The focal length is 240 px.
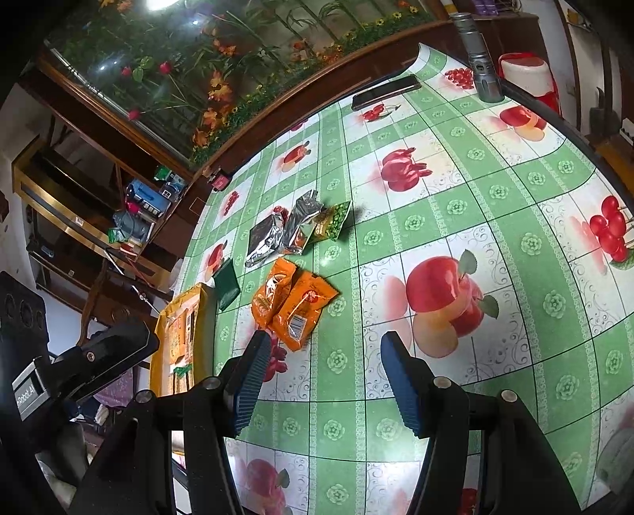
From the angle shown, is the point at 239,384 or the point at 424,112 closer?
the point at 239,384

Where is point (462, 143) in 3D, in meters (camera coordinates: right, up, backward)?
(0.178, 0.167, -0.244)

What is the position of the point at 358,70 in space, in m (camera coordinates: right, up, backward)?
(0.173, 1.017, -0.903)

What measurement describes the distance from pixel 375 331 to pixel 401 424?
0.09m

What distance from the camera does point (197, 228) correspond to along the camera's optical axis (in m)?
0.62

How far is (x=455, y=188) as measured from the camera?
0.744 ft

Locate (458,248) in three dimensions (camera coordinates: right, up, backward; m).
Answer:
(0.124, 0.022, -0.200)

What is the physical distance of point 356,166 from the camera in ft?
1.12

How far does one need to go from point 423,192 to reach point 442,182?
26 mm

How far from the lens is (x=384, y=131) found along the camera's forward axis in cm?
34.7

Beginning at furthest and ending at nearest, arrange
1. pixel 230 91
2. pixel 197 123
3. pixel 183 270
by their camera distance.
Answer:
pixel 197 123, pixel 230 91, pixel 183 270

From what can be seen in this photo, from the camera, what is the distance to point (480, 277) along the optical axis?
0.18 meters

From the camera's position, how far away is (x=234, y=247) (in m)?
0.45

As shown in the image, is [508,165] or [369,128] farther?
[369,128]

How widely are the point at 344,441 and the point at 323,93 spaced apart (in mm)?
1357

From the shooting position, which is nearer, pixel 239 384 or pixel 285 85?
pixel 239 384

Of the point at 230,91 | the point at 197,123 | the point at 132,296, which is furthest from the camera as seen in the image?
the point at 132,296

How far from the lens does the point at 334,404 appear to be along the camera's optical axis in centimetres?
20.3

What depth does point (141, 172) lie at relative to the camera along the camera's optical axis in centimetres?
121.1

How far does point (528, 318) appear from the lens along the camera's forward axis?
0.450 feet

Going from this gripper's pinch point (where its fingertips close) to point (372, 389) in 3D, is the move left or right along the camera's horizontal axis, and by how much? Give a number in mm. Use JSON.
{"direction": "right", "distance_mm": 41}

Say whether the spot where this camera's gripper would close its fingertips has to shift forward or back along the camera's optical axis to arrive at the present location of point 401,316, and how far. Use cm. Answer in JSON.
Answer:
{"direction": "forward", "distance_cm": 7.7}

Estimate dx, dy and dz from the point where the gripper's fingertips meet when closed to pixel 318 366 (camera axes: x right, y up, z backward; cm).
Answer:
(-0.6, -5.7, -10.3)

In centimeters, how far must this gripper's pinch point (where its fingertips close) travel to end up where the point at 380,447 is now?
12.1

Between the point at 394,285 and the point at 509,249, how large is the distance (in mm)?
116

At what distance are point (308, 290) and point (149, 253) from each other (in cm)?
214.3

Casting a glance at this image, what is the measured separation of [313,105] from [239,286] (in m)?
1.14
